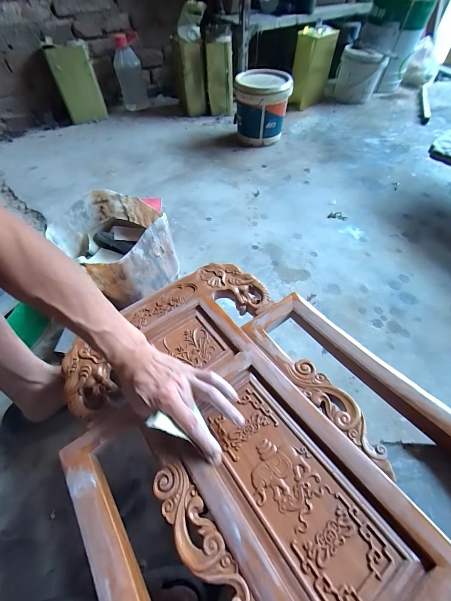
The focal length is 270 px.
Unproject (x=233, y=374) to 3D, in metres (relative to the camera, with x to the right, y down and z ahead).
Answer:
(0.012, 0.109, 0.399)

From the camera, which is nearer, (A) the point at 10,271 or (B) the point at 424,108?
(A) the point at 10,271

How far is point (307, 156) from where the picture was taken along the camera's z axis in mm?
1014

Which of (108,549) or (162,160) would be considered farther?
(162,160)

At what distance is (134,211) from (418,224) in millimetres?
796

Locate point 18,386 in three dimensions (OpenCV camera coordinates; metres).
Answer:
(-0.330, 0.136, 0.429)

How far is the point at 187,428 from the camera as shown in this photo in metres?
0.316

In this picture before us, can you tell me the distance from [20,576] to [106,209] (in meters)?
0.664

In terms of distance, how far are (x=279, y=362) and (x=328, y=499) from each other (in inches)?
6.66

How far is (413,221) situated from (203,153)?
760 mm

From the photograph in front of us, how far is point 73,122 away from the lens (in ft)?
4.022

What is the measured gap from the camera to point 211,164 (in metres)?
0.998

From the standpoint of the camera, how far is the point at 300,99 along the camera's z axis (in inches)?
52.62

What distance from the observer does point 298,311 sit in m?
0.454

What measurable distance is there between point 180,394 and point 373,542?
24.5 cm

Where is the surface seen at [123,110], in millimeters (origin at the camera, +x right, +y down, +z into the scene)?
(-491, -913, 1293)

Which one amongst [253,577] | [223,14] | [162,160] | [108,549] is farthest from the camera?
[223,14]

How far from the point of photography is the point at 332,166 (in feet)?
3.207

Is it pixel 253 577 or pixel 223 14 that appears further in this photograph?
pixel 223 14

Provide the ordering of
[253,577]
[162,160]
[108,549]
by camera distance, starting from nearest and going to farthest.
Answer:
1. [253,577]
2. [108,549]
3. [162,160]

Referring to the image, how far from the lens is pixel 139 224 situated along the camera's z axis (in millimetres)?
666

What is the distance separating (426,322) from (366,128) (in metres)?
0.909

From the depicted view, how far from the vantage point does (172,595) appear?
1.161 feet
